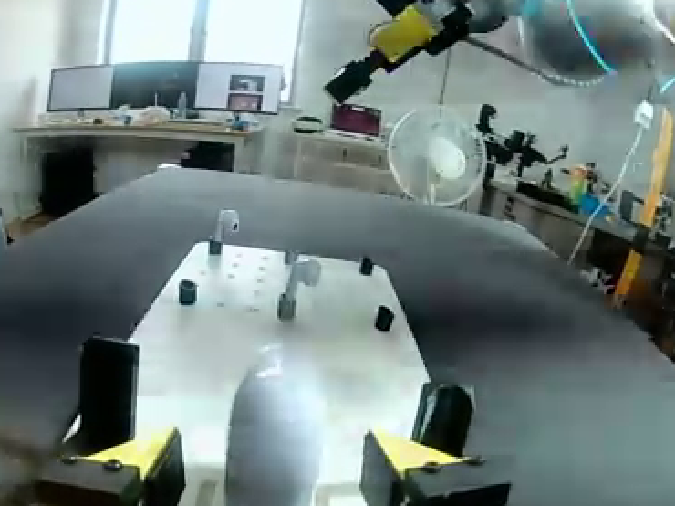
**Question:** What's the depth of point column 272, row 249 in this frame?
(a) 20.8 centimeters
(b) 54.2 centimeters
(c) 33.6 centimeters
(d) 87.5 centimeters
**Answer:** (c)

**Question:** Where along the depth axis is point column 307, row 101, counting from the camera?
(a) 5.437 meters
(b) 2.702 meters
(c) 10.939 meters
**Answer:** (b)

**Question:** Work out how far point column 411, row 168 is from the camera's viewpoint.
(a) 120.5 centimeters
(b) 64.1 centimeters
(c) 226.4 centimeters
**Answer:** (a)

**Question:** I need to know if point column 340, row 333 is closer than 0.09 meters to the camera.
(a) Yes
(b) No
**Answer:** (b)

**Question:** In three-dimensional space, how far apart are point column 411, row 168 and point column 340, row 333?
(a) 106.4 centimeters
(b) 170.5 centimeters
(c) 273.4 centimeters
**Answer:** (a)

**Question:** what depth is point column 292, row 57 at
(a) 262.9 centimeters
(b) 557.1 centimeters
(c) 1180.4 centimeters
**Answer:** (a)

